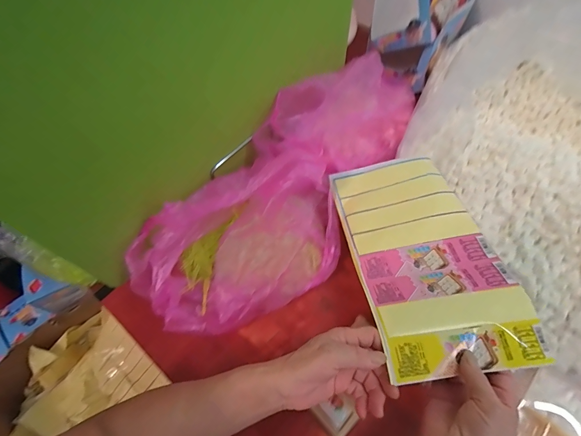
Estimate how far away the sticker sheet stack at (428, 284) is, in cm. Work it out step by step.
Endpoints: (416, 158), (485, 372)
True size ≈ 31.1 cm
Apparent size = sqrt((485 - 416)^2 + (372 - 158)^2) = 225 px
Focal length ≈ 300 px
Depth = focal length * true size / apparent size = 300 * 31.1 / 225 = 41.5 cm
